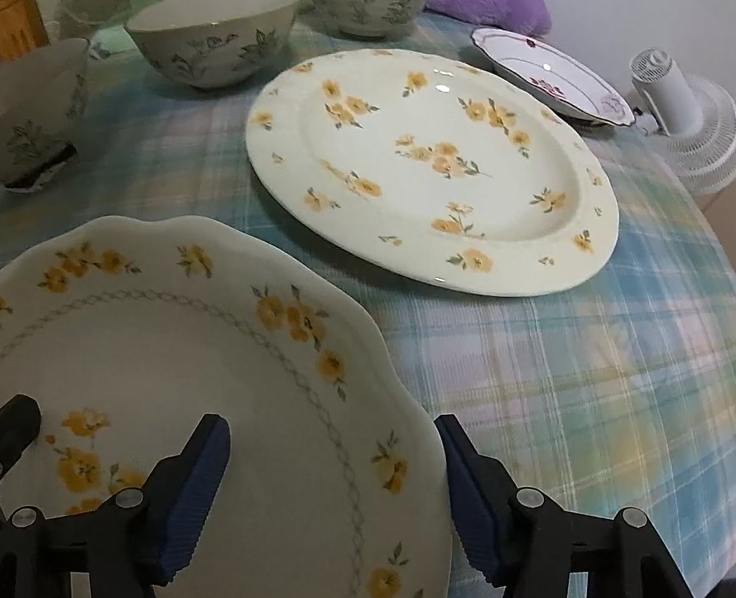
- nearer to lens (the spot at <38, 113> / the spot at <375, 382>): the spot at <375, 382>
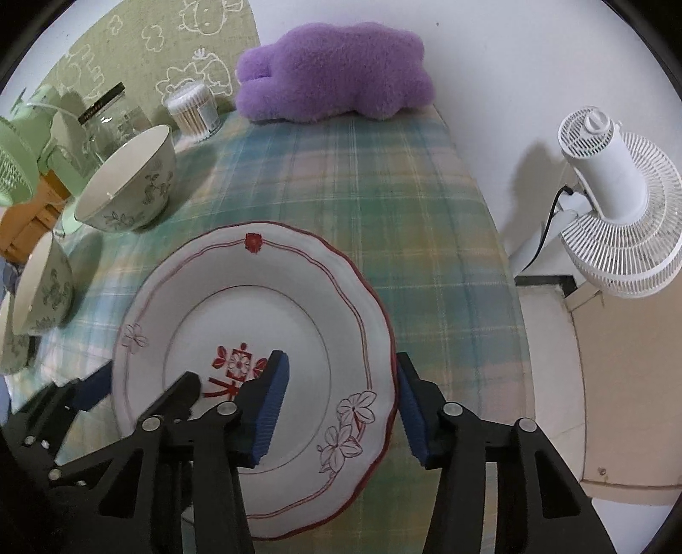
- nearer to lens (the spot at <392, 163> / the spot at <290, 513>): the spot at <290, 513>
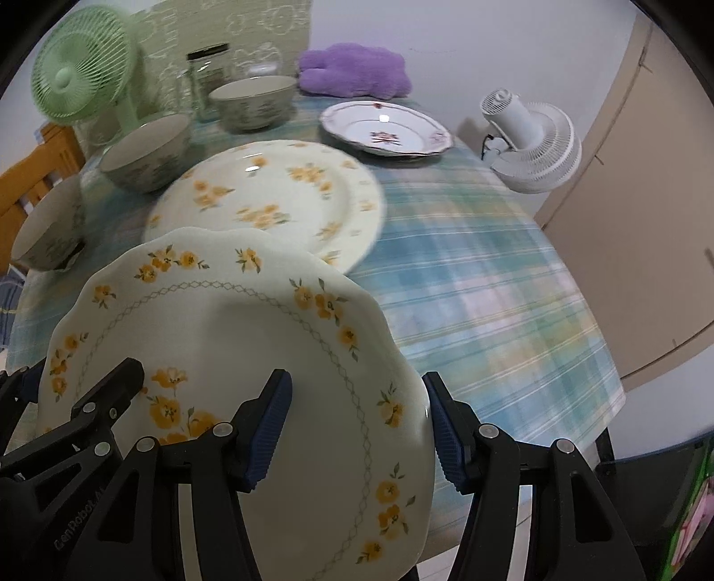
- nearer to lens (the spot at <456, 156> / the spot at <461, 466>): the spot at <461, 466>
